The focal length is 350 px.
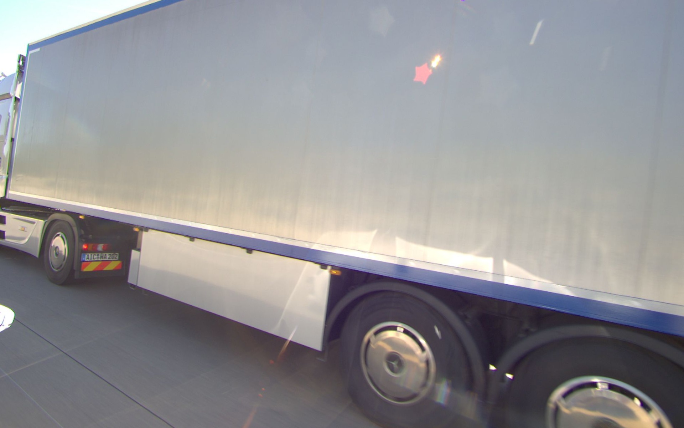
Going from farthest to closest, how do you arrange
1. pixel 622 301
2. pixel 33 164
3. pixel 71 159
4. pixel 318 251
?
pixel 33 164 → pixel 71 159 → pixel 318 251 → pixel 622 301

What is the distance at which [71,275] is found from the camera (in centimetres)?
629

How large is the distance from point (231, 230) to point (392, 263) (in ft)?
5.80

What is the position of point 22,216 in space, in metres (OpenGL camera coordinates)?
(-5.82, 0.12, -6.37)

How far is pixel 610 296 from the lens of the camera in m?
1.93

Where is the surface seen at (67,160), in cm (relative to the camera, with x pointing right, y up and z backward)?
(-419, 92, -533)

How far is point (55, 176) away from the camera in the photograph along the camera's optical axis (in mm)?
5591

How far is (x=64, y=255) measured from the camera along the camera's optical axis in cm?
532

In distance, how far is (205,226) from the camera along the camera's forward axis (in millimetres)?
3700

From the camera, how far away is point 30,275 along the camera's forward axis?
593cm

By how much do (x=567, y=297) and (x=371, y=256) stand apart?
1.29 meters

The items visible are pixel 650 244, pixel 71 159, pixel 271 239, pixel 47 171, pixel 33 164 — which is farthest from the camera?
pixel 33 164

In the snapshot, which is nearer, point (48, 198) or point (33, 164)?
point (48, 198)

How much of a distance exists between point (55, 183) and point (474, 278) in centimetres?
643

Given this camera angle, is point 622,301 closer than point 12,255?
Yes

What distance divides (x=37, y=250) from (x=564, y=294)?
745cm

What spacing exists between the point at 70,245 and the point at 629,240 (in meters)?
6.69

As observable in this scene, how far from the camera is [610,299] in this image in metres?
1.93

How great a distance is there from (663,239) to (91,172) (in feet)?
20.4

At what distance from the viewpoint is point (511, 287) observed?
219 cm

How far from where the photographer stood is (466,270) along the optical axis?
228cm

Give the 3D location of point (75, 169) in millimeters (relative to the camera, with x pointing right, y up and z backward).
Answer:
(-3974, 769, -5210)

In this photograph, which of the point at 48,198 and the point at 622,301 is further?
the point at 48,198
